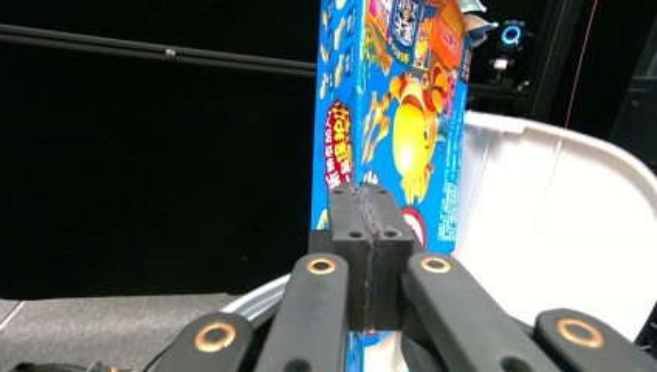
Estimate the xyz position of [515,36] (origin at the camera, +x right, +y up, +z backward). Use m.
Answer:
(0.656, 0.524, -1.172)

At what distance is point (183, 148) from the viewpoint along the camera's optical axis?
108.5 centimetres

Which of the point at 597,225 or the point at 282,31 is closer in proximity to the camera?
the point at 597,225

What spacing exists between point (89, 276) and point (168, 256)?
297 mm

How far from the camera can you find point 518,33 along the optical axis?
1167 millimetres

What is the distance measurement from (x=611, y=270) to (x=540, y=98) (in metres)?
1.321

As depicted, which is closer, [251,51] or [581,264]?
[581,264]

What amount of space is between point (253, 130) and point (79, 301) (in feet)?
3.692

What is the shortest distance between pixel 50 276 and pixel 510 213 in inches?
60.60

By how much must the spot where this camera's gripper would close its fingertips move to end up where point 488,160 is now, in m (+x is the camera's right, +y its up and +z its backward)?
(0.081, 0.021, -0.076)

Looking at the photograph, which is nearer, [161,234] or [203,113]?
[203,113]

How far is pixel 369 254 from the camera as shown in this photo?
8.2 centimetres

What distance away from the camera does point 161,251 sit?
1.229 metres

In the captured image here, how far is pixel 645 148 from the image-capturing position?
3.809 ft

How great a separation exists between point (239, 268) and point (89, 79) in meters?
0.795

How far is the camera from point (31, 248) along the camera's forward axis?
1.154m

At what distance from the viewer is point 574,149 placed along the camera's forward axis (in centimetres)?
16.0

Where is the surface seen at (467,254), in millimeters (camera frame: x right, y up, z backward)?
(82, -41, -199)

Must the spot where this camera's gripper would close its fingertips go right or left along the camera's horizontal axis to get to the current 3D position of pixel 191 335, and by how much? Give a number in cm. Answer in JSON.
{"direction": "left", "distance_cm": 3.2}

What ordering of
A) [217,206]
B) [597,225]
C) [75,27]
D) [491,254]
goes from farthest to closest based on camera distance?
[217,206] > [75,27] > [491,254] > [597,225]

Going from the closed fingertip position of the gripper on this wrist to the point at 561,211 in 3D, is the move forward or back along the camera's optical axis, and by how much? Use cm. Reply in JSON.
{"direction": "forward", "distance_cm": 5.3}

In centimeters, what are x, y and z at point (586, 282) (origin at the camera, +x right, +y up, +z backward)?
(12.3, -4.6, -15.9)

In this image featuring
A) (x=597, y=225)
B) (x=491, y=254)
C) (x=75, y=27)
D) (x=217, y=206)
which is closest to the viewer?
(x=597, y=225)

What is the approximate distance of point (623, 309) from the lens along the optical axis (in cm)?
15.0

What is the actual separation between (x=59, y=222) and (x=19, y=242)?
6.28 inches

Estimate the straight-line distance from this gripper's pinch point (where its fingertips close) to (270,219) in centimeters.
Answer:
115.6

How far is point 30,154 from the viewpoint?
102.5 centimetres
